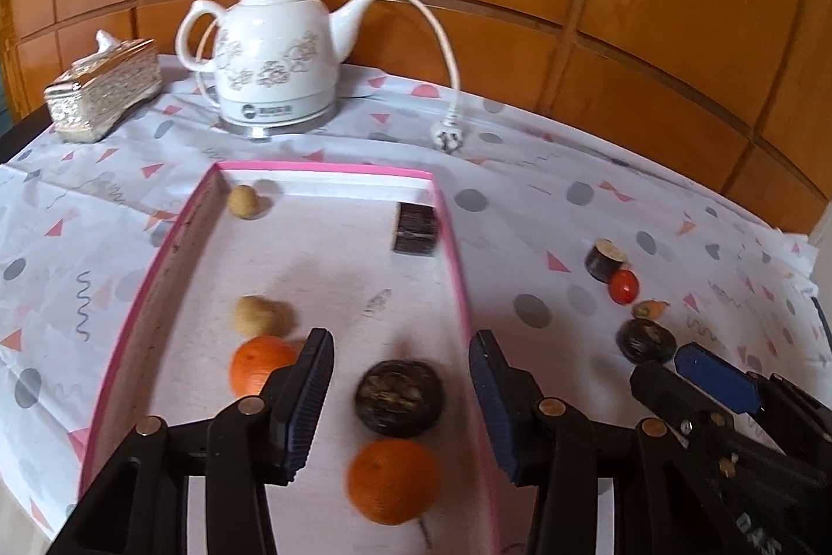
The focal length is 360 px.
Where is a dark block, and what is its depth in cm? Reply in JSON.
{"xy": [416, 228], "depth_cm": 23.3}
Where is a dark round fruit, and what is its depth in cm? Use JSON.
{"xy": [398, 397], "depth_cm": 15.6}
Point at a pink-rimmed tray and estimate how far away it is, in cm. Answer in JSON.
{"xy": [450, 244], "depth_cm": 22.9}
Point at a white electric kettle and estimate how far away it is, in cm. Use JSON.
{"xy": [278, 60], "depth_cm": 30.8}
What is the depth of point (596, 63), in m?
0.388
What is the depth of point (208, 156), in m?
0.315
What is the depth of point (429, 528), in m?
0.127
